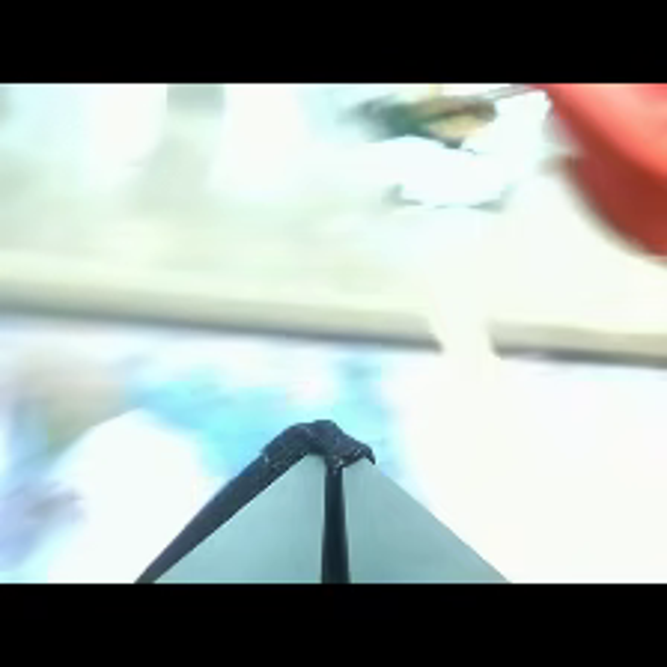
In three-dimensional space, how far apart are pixel (388,239) and pixel (605,427)? Approximately 411 mm
Nearer to camera: pixel (43,480), or pixel (605,427)? Pixel (43,480)
Could you check if pixel (486,299) is closer to the camera than 700 mm? (yes/no) No
